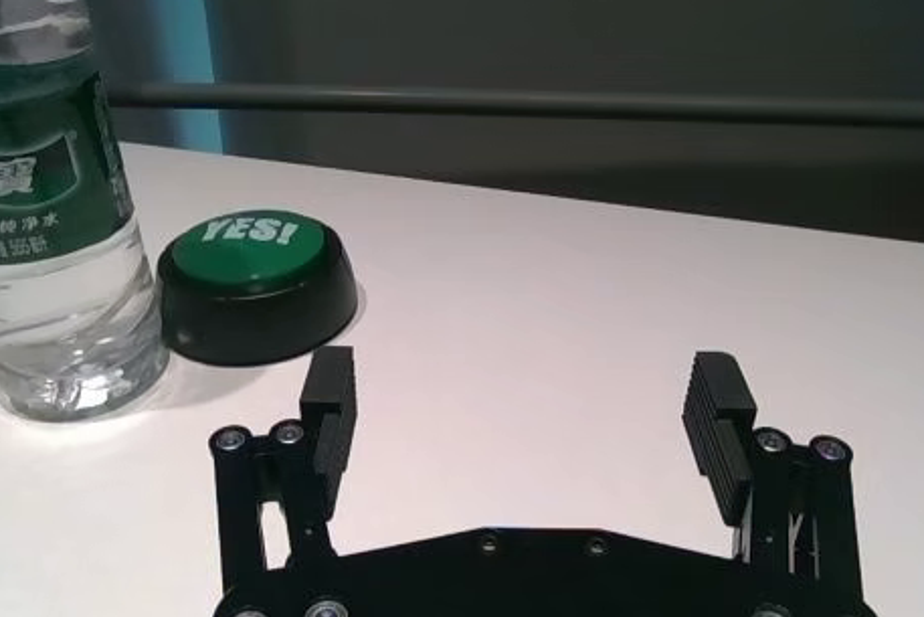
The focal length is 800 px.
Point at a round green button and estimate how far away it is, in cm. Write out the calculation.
Position in the image: (259, 249)
Edges: (172, 250), (322, 250)
Size in the image = 322 - 172 = 150 px
Real size: about 6.1 cm
Distance from the camera = focal length * real size / size in the image = 800 * 6.1 / 150 = 32.5 cm
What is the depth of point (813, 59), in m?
0.844
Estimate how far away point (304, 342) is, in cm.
32.7
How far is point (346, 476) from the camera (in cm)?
26.8
